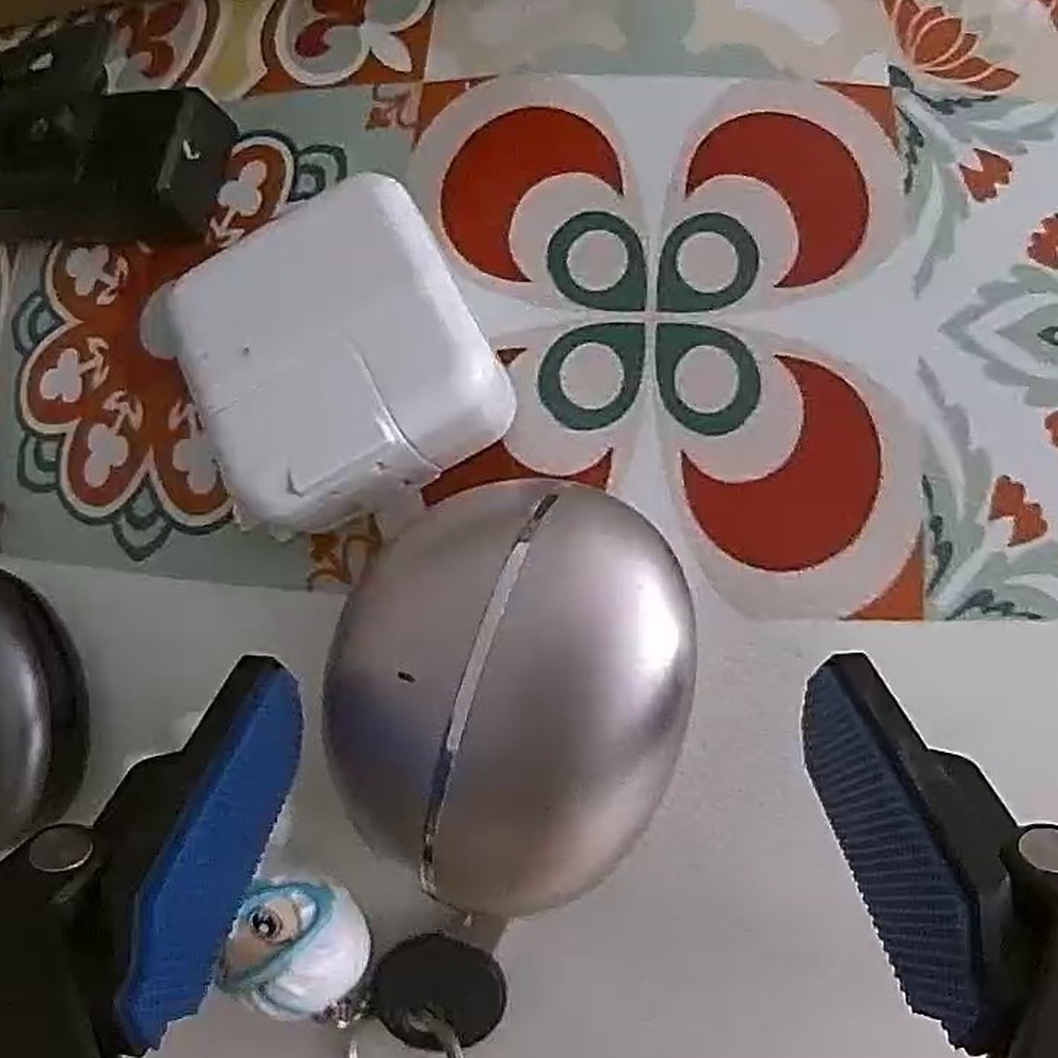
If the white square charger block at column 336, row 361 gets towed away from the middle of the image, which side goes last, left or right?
right

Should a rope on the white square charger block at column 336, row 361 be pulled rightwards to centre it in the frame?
yes

